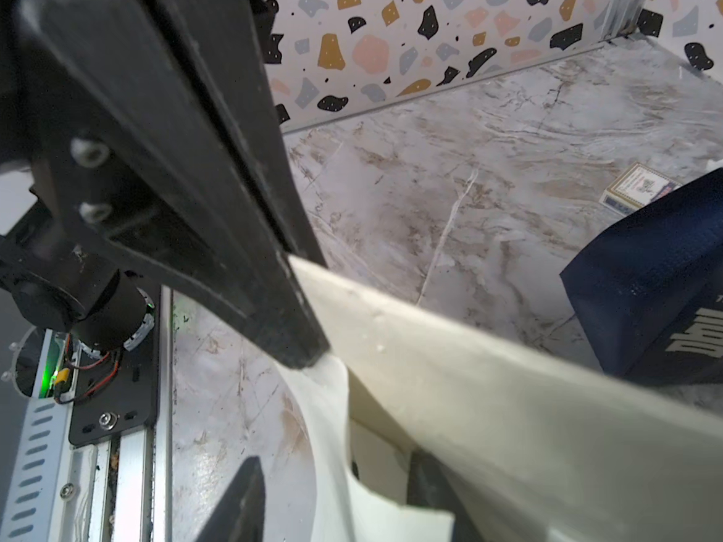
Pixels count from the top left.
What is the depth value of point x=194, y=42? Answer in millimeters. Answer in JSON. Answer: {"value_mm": 76}
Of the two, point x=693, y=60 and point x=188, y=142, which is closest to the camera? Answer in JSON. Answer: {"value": "point x=188, y=142"}
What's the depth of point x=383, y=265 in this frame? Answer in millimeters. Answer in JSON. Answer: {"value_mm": 425}
